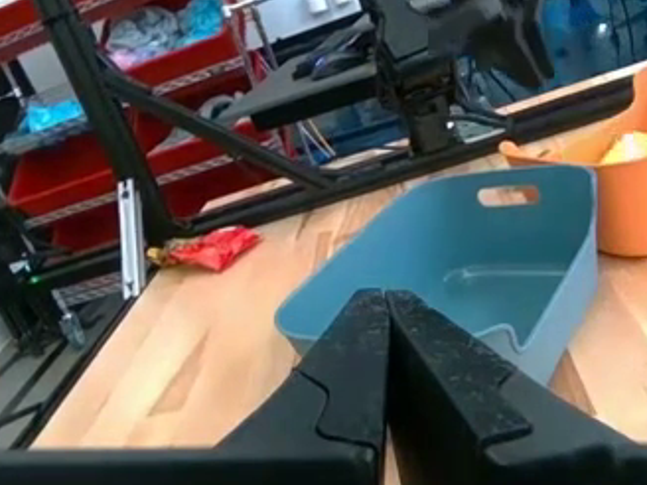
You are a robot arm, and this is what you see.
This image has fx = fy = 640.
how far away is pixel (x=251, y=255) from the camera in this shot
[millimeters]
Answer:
approximately 715 millimeters
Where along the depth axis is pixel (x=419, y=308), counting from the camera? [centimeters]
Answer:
approximately 9.6 centimeters
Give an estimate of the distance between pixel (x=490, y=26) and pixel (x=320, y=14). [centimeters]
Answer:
approximately 212.1 centimeters
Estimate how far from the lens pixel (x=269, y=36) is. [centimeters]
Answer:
approximately 254.5 centimeters
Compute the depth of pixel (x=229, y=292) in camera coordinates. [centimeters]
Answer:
approximately 63.8 centimeters
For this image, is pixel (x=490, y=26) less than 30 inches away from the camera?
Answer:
yes
